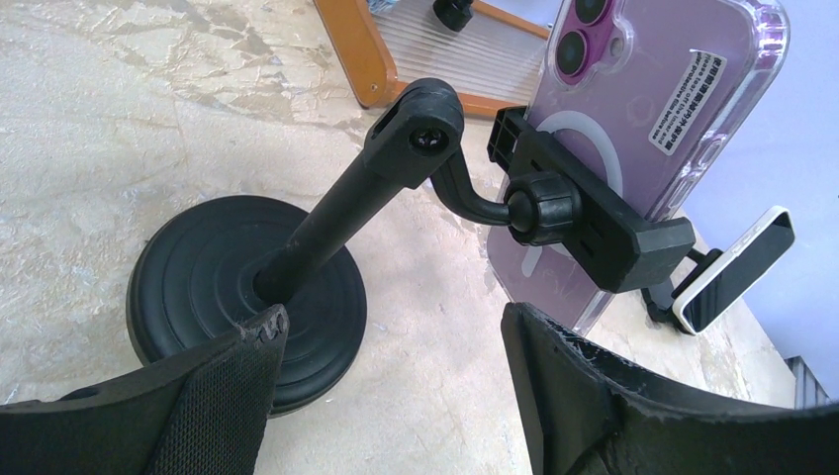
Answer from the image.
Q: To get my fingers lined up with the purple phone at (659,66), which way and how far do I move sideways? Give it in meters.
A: Right: 0.074 m.
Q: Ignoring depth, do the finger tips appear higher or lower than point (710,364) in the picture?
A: Higher.
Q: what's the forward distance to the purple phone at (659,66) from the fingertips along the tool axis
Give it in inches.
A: 1.4 in.
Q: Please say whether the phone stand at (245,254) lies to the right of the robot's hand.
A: Nope.
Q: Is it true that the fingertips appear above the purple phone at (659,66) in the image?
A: Nope.
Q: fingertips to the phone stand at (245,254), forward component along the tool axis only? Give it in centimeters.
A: 5.1 cm.
